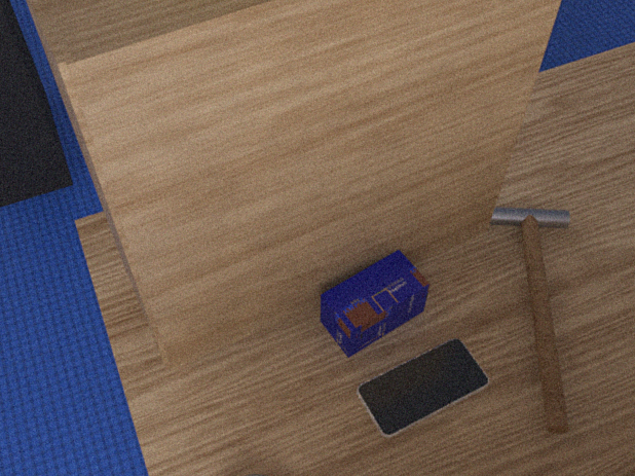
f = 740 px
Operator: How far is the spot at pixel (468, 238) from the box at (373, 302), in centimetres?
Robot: 21.4
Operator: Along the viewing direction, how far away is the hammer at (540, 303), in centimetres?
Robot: 97.9
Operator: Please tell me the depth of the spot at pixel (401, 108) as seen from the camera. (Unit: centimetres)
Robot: 76.2
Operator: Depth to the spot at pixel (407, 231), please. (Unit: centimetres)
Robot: 96.5
